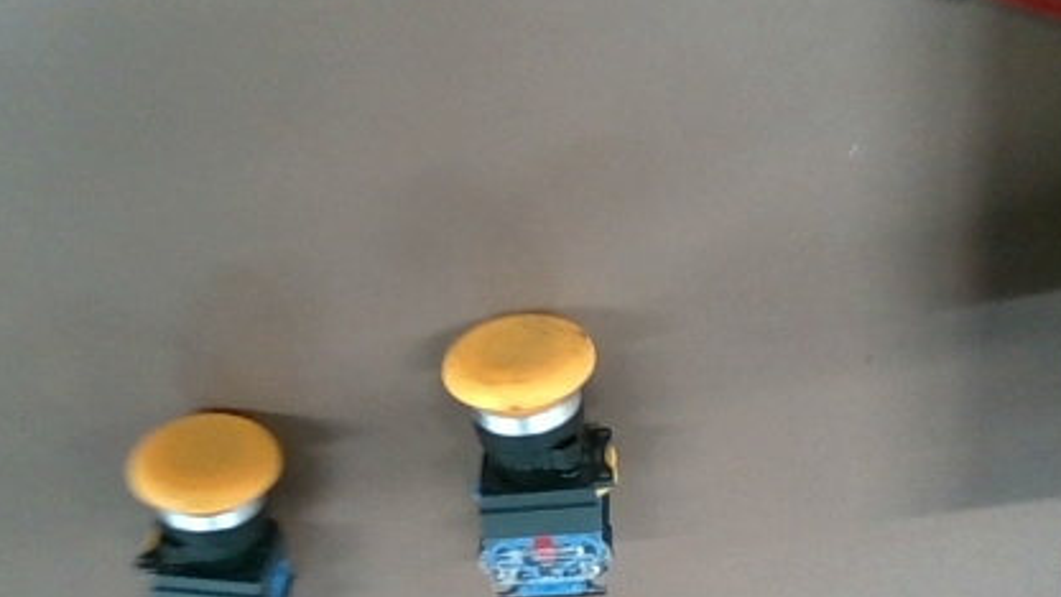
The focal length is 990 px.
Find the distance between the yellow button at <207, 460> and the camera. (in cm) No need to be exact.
27
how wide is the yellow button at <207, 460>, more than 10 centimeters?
No.
